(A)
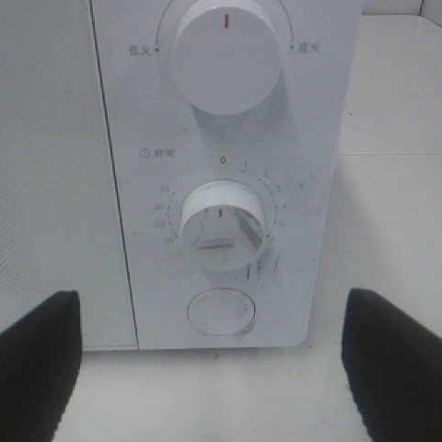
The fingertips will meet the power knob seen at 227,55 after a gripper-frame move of 0.006 m to the right, 0.063 m up and 0.057 m forward.
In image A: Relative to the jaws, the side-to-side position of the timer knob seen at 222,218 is 0.005 m to the right.
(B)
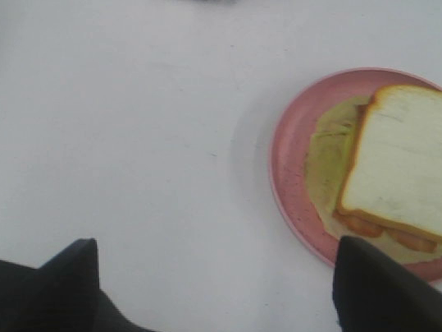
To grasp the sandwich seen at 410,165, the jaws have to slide right.
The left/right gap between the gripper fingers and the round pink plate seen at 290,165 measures 0.077 m to the right.
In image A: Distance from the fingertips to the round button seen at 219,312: 0.125 m.
